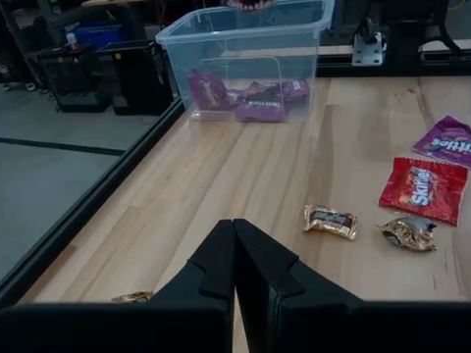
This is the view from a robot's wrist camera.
<question>To place the red packet @ (424, 190) at the bin @ (240, 50), which direction across the image would it travel, left or right?</question>
<answer>left</answer>
<question>Which way along the image's horizontal axis does the bin @ (240, 50) need to go to meet the topmost purple packet @ (449, 143)? Reply with left or right.</question>
<answer>right</answer>
<question>Should the gripper go up or down in the frame to retreat from the bin @ (240, 50)?</question>
<answer>down</answer>
<question>Up or down in the image: which way must the red packet @ (424, 190) move to reach the bin @ (240, 50)?</question>
<answer>up</answer>
<question>On screen, must the topmost purple packet @ (449, 143) move down or up to reach the bin @ (240, 50)?</question>
<answer>up</answer>
